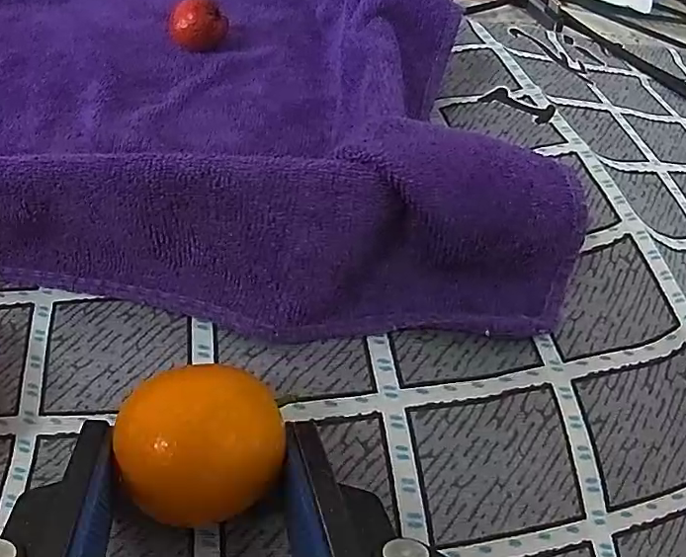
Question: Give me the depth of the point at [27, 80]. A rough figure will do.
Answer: 0.21 m

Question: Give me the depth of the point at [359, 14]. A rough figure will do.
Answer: 0.19 m

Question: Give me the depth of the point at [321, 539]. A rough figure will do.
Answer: 0.08 m

